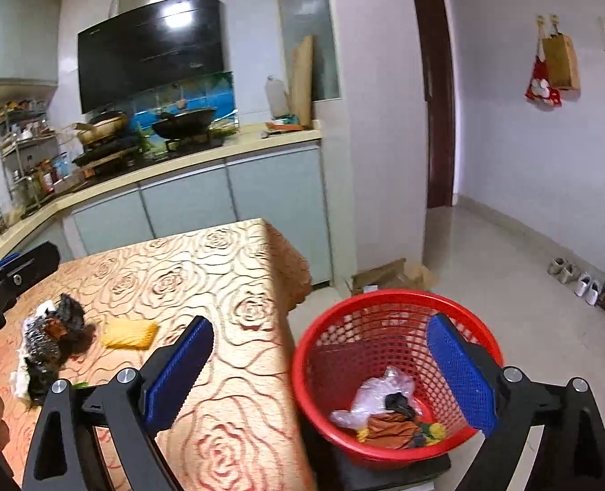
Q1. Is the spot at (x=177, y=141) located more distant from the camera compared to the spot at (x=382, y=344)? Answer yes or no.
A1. yes

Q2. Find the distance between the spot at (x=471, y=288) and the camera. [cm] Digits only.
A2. 121.5

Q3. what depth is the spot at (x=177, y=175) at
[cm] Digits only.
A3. 96.5

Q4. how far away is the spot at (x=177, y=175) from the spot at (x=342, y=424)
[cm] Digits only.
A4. 98.9

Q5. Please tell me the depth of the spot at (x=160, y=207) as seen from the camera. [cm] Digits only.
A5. 99.0

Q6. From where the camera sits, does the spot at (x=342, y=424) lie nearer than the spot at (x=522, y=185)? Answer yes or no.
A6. yes

